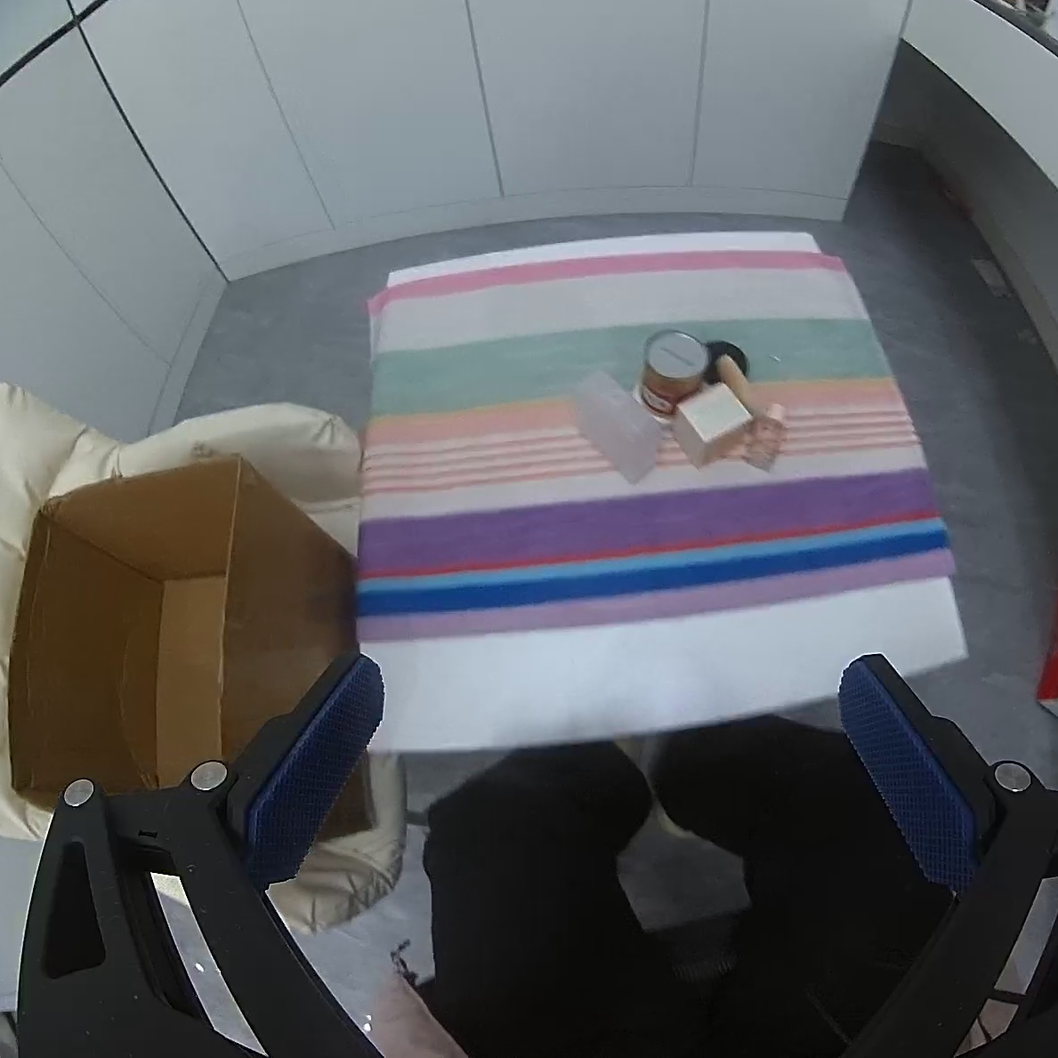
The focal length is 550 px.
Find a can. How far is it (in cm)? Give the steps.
Location: (674, 357)
Edges: (643, 367), (701, 381)
Size in pixels = √((701 - 643)² + (381 - 367)²) = 60 px
True size ≈ 5.0 cm
Distance = focal length × true size / size in pixels = 550 × 5.0 / 60 = 45.8 cm
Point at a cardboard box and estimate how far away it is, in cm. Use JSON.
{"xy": [185, 601], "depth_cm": 48.4}
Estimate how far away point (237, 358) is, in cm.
114.7
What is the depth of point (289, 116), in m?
0.850
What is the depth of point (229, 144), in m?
0.863
